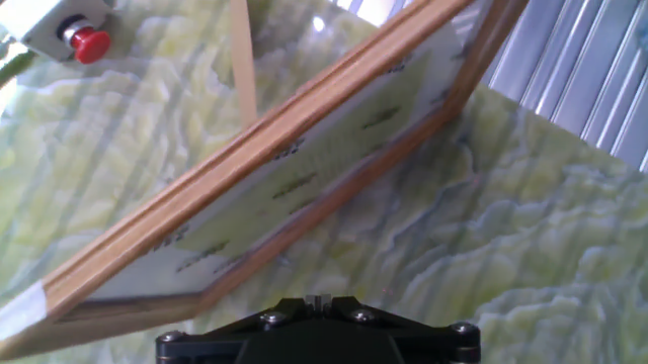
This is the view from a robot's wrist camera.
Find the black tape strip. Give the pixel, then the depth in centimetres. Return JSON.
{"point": null, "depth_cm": null}

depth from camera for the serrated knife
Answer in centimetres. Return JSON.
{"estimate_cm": null}

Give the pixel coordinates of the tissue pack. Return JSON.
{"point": null}

